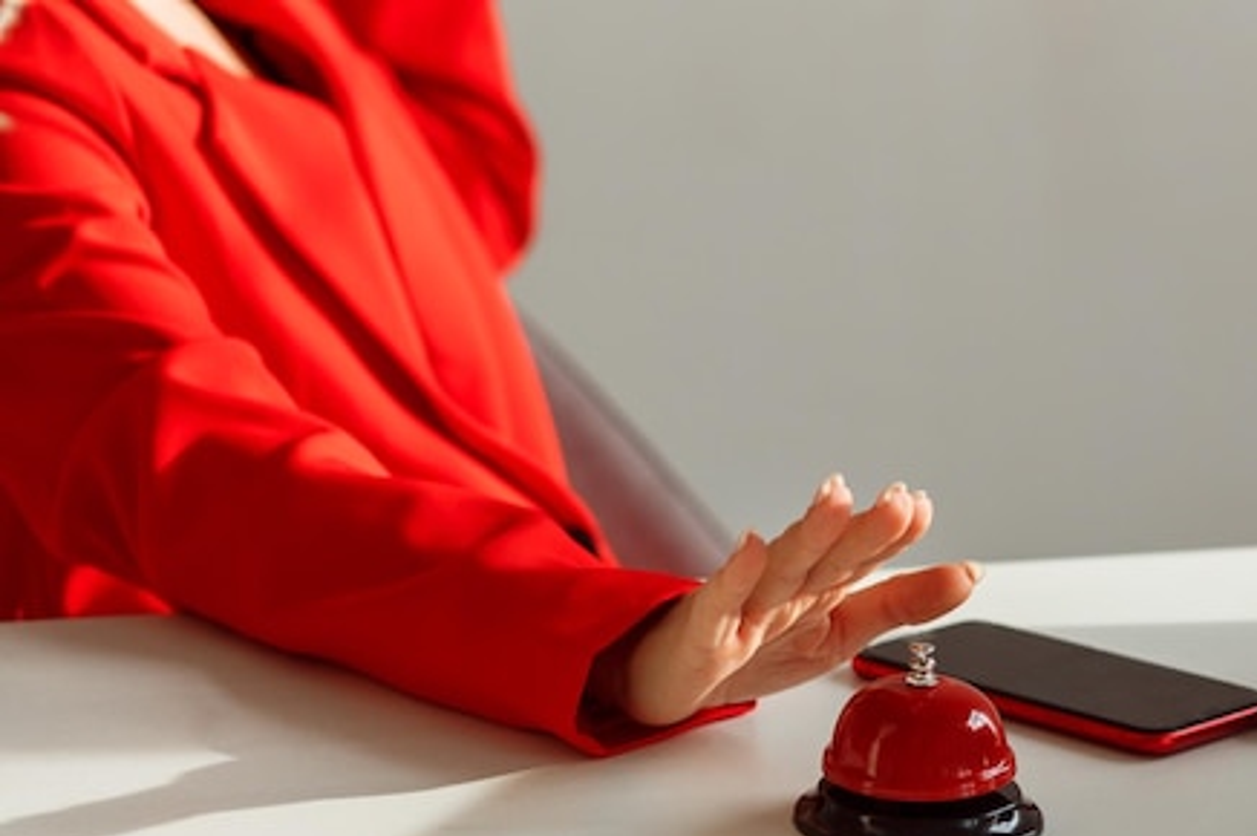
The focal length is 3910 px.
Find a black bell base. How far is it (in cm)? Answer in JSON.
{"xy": [918, 825], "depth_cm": 128.3}
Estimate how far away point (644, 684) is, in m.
1.397
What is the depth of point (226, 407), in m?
1.577
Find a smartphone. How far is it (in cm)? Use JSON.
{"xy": [1082, 687], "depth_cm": 143.2}
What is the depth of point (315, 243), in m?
1.896
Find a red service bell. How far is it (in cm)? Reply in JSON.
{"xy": [918, 774], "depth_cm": 128.4}
